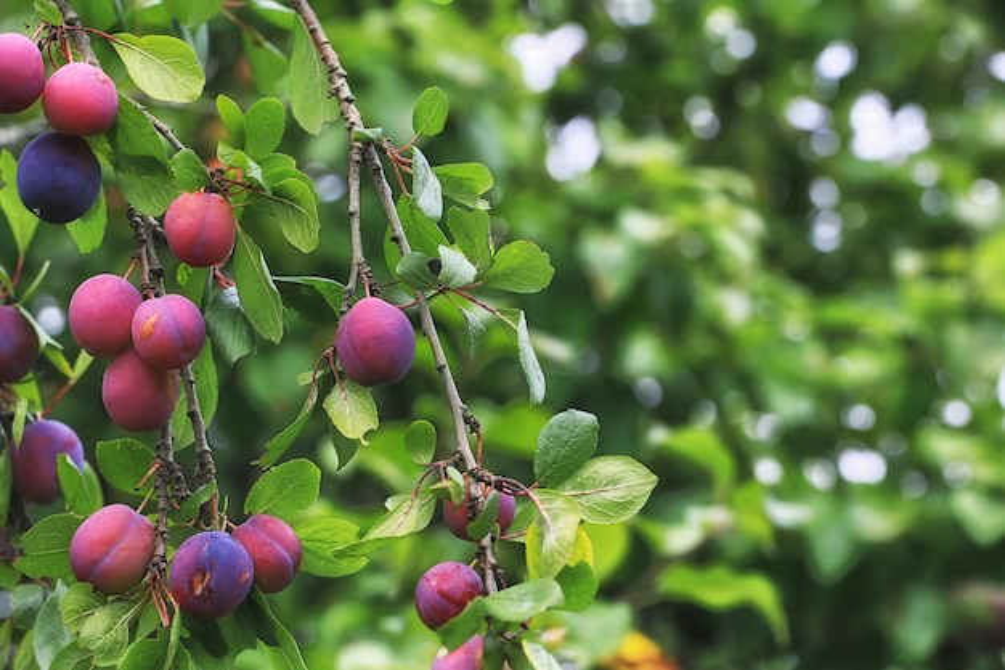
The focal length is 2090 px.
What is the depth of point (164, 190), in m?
0.91
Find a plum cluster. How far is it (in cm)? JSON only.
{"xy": [137, 346], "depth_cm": 86.9}
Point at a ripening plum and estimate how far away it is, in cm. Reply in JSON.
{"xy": [58, 177], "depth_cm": 89.4}
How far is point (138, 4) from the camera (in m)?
1.23
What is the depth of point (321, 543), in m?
0.92
